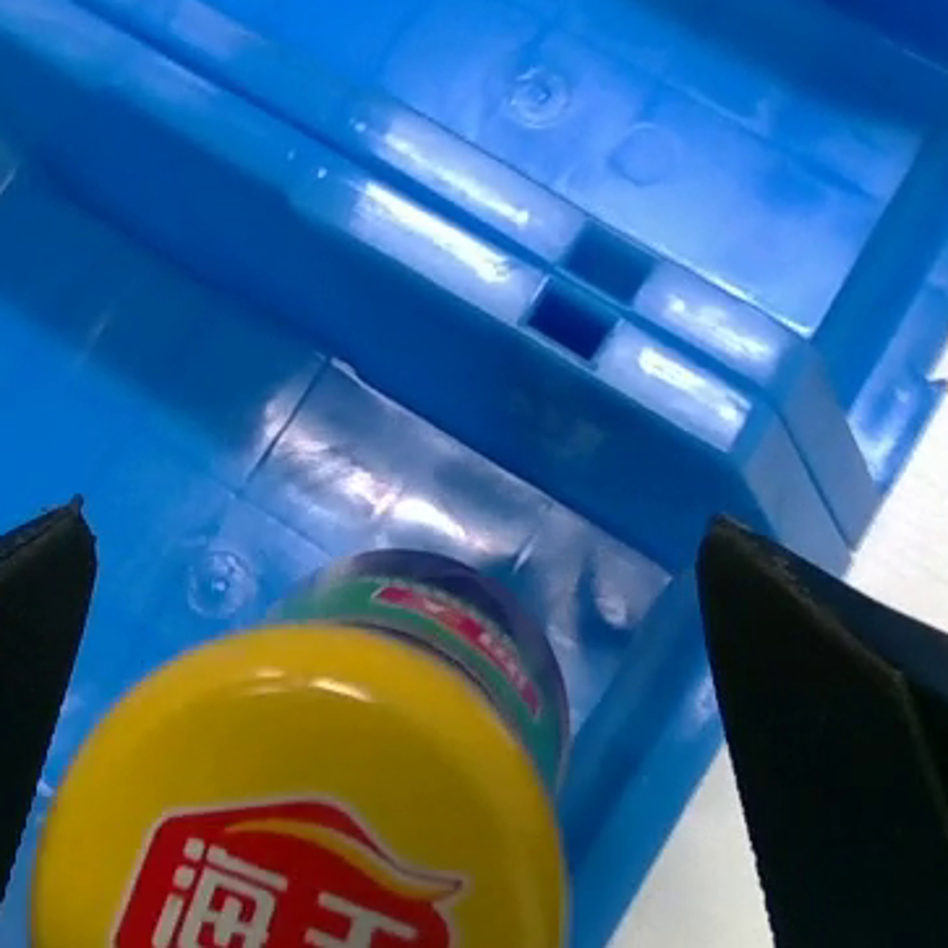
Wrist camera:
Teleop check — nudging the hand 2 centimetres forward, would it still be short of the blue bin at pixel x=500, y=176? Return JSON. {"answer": true}
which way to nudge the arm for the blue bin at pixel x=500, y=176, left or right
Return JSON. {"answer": "right"}
